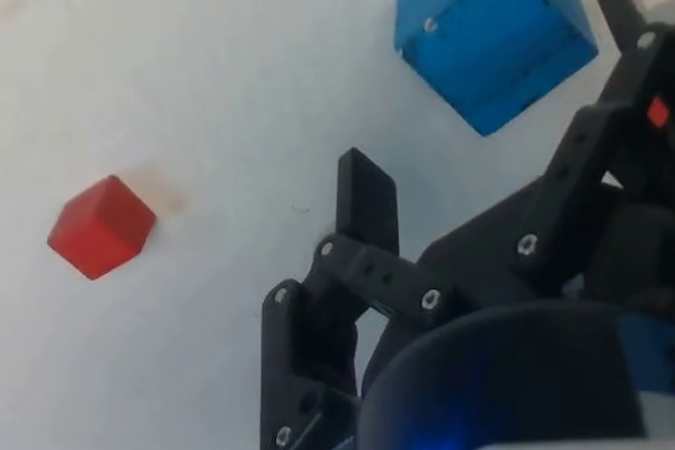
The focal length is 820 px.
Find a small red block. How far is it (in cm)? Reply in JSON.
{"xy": [101, 229], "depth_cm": 35.2}
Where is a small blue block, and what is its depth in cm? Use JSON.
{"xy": [493, 27], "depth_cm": 26.9}
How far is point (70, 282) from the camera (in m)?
0.411
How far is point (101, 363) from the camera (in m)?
0.445
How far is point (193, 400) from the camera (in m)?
0.460
